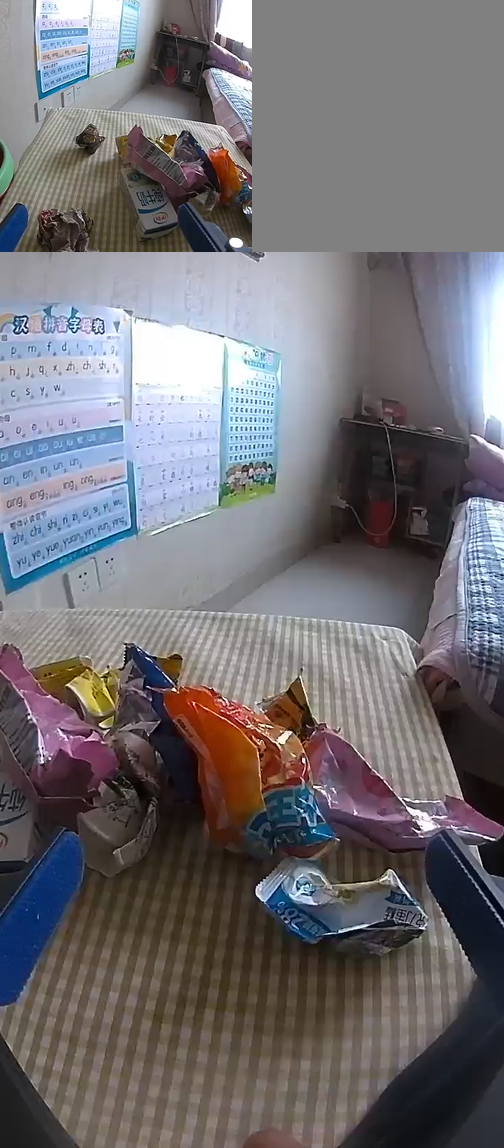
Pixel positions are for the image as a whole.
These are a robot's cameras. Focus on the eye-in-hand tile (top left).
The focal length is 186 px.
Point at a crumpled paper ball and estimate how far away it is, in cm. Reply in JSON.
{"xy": [67, 238], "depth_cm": 18.6}
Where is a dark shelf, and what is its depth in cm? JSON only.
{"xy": [182, 58], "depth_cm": 212.2}
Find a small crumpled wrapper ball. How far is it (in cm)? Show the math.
Pixel: (90, 137)
Opposite edges: (82, 131), (98, 148)
Size in pixels = √((98 − 82)² + (148 − 131)²) = 23 px
Real size ≈ 4.5 cm
Depth = focal length × real size / size in pixels = 186 × 4.5 / 23 = 36.4 cm
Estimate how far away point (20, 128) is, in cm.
66.8
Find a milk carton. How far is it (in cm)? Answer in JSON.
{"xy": [148, 208], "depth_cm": 22.8}
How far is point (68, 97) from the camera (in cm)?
88.1
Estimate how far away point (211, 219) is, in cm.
25.5
